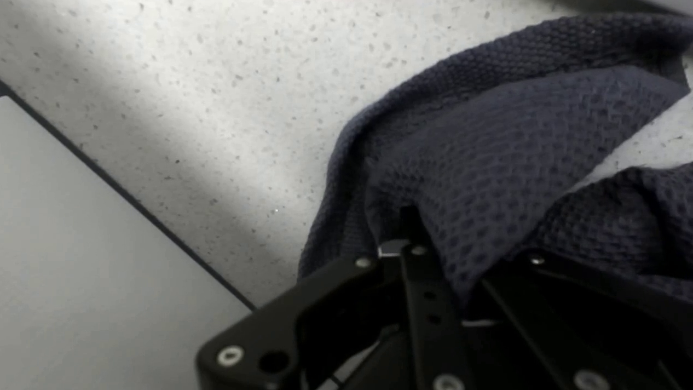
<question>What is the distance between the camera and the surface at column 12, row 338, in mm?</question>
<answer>The camera sees the surface at column 12, row 338 at a depth of 174 millimeters.</answer>
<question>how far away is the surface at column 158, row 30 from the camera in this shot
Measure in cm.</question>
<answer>Looking through the camera, the surface at column 158, row 30 is about 18.1 centimeters away.</answer>
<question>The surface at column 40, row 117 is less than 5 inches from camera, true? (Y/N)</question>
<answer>N.</answer>
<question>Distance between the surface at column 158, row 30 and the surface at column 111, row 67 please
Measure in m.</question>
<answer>The distance separating the surface at column 158, row 30 and the surface at column 111, row 67 is roughly 0.036 meters.</answer>
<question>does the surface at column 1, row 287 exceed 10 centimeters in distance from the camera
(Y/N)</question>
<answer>Y.</answer>
